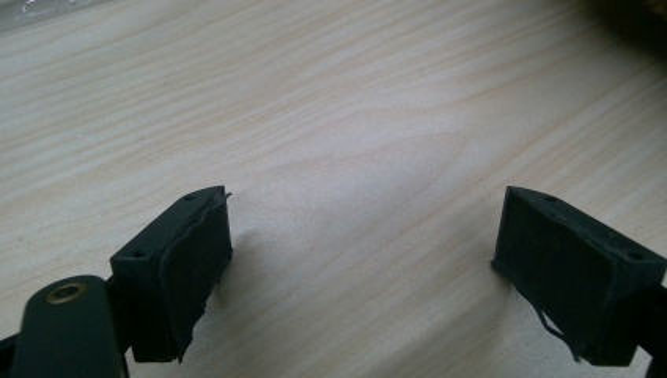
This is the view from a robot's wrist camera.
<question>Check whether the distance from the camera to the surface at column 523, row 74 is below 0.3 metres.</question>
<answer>Yes.</answer>
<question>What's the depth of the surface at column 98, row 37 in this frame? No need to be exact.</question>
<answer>Approximately 0.15 metres.</answer>
